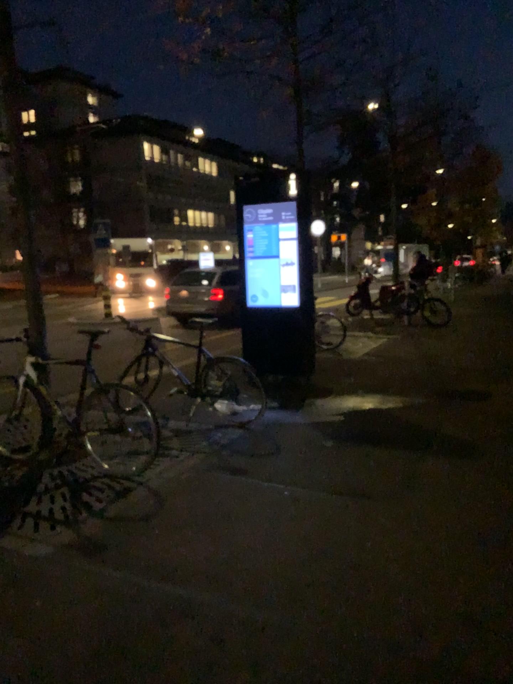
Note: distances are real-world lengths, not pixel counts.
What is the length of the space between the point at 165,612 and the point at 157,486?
4.63ft

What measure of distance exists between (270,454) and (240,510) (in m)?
1.00

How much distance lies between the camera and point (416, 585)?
2.63 m

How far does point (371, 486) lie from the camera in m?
3.78

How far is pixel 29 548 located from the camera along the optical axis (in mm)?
3010

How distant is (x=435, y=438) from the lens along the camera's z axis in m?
4.73

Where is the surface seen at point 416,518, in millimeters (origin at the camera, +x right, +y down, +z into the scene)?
(930, 1059, 3301)

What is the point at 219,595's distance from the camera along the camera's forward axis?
257 cm

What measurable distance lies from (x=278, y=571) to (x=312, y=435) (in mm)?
2147

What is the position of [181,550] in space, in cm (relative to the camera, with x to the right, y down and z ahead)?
(-38, 112, 297)

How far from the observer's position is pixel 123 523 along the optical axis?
3281 mm

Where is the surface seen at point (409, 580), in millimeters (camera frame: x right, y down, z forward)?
(716, 1145, 2676)

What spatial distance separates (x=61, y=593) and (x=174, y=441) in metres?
2.24

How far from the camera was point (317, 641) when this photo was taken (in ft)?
7.41

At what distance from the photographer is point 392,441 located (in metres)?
4.68

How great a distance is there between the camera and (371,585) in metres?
2.64
